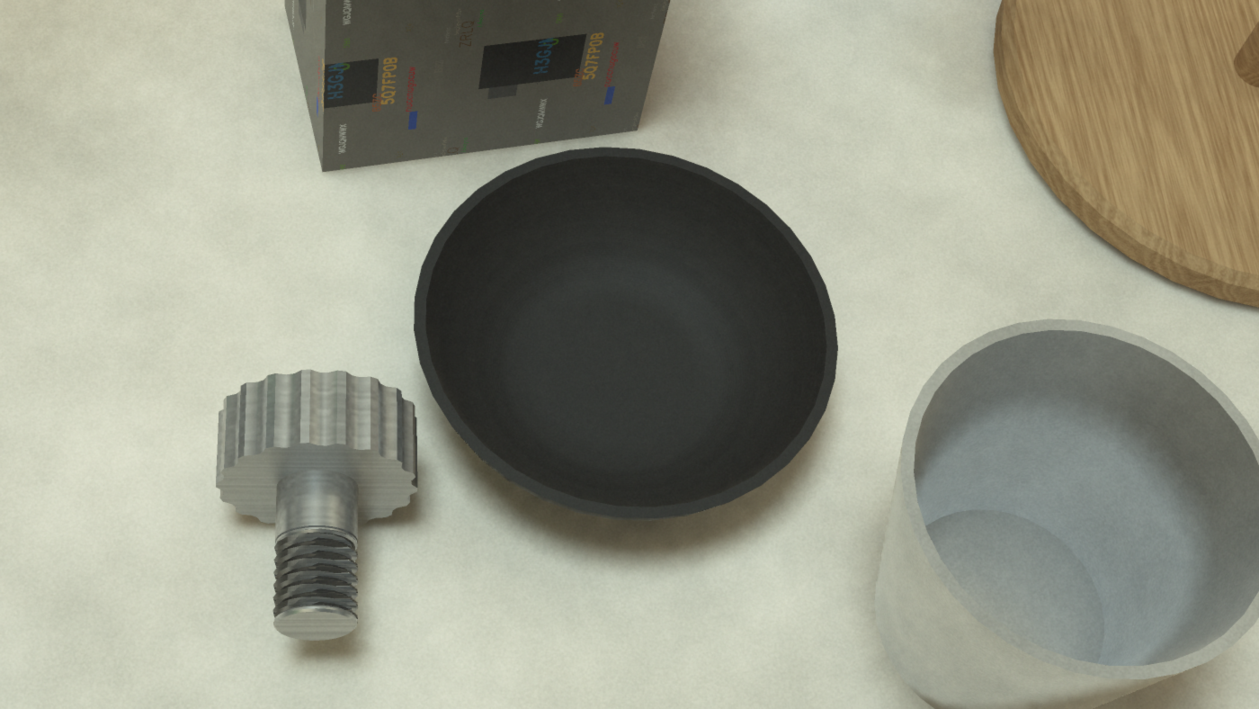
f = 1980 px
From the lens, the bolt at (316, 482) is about 18.3 inches away.
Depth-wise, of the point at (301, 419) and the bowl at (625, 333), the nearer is the point at (301, 419).
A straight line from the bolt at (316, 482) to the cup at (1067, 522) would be 7.7 inches long.
